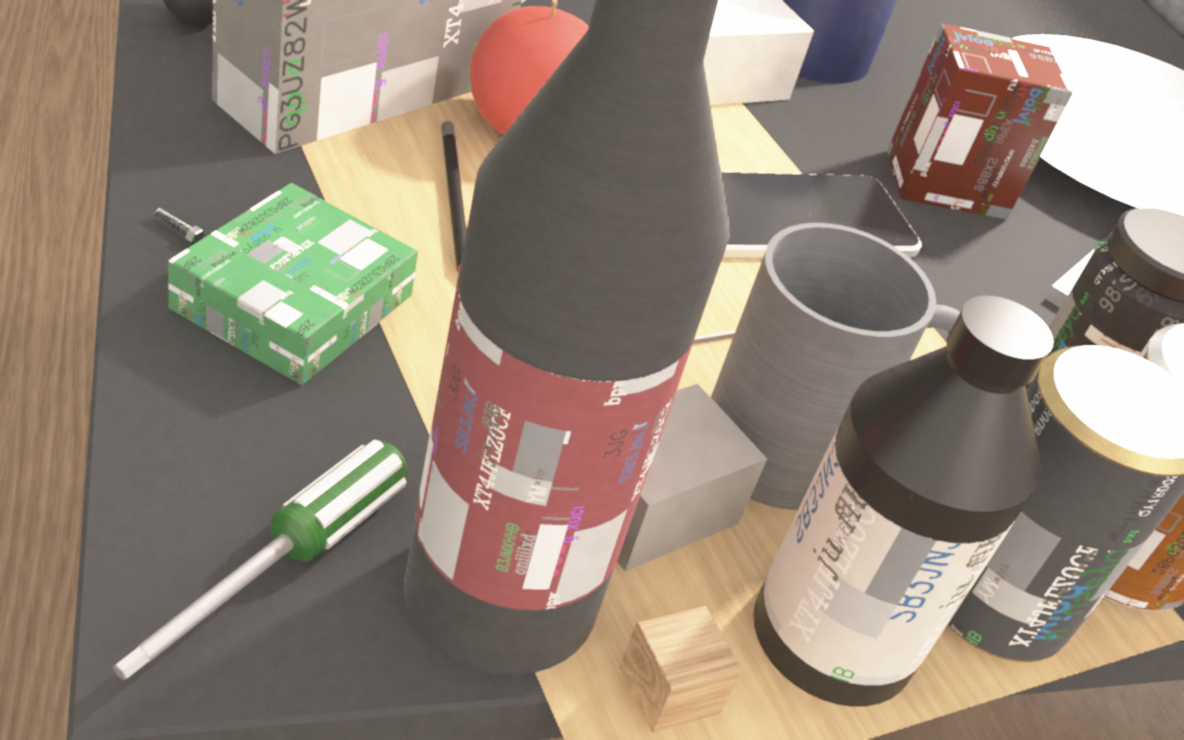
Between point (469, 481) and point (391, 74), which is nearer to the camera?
point (469, 481)

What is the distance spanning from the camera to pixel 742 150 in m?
0.78

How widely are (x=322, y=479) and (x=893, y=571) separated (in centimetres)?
21.4

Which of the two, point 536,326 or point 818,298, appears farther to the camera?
point 818,298

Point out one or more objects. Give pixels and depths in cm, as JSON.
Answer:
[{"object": "can", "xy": [1079, 499], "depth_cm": 45.8}, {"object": "box", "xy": [292, 281], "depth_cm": 55.8}]

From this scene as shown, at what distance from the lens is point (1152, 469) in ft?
1.45

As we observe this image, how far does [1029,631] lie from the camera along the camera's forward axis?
1.655ft

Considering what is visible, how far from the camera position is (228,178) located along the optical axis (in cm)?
65.0

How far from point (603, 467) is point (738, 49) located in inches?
18.03

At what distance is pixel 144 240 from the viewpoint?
60.2 cm

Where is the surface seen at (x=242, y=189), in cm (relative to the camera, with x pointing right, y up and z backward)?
(-17.7, 9.2, -64.6)

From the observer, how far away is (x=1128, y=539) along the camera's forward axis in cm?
46.9

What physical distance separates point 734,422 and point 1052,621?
0.15 m

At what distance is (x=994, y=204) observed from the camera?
0.77 metres

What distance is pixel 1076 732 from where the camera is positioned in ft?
3.93

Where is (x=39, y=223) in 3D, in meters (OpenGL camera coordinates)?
(-0.826, 0.219, -1.907)

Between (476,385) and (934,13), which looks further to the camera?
(934,13)

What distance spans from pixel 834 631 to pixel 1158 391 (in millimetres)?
149
